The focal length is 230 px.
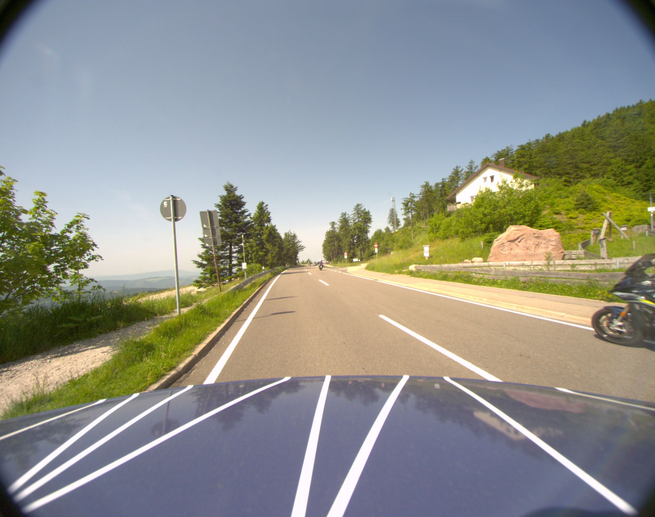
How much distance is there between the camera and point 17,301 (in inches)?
224

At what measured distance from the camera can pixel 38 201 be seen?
536cm

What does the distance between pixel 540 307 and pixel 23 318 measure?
1286cm

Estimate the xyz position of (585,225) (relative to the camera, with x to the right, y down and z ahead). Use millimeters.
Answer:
(24674, -3442, 22114)

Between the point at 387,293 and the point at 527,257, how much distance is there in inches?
397

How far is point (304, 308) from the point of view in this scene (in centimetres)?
814

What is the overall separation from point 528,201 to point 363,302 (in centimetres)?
1943

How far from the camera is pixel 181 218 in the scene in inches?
206

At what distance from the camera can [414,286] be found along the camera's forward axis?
11.9m

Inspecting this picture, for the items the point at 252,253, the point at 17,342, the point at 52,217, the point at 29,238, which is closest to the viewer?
the point at 17,342

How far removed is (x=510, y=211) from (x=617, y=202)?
80.1ft

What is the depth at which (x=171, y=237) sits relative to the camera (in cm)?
528

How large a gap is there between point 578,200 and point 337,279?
2928cm

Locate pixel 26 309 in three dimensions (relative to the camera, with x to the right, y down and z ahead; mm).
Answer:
(-7145, 1153, 5432)

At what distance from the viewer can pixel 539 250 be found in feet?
45.5

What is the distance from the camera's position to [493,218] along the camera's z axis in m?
20.0

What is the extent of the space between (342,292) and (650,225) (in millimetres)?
29917

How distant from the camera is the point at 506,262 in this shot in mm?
14277

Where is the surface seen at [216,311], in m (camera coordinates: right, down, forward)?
(-3.30, 1.46, 6.74)

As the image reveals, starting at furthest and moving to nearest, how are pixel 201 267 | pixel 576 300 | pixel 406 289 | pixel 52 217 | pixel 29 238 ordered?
pixel 201 267 > pixel 406 289 > pixel 576 300 > pixel 52 217 > pixel 29 238

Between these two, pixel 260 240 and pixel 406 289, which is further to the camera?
pixel 260 240

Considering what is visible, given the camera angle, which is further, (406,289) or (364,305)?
(406,289)

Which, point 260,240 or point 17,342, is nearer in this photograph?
point 17,342
